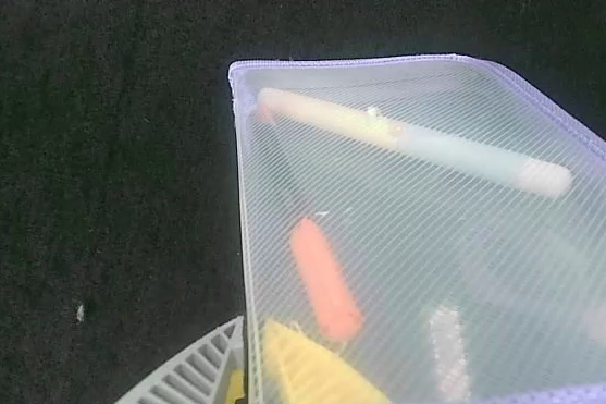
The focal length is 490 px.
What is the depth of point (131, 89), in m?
0.306
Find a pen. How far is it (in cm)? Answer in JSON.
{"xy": [413, 142], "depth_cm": 22.2}
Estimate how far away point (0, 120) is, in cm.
30.4
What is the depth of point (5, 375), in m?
0.310
